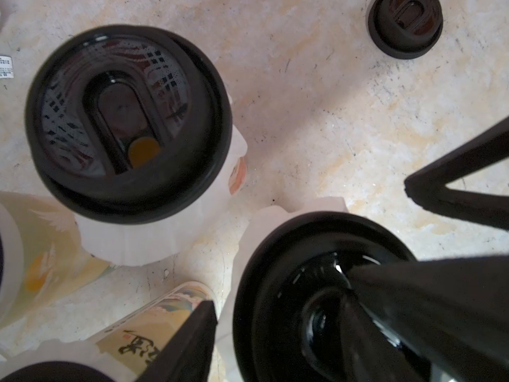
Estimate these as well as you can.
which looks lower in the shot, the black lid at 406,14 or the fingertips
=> The fingertips.
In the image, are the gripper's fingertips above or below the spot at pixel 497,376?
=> Above.
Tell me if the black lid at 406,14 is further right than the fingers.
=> Yes.
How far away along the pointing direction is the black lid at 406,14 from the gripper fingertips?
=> 279 mm.
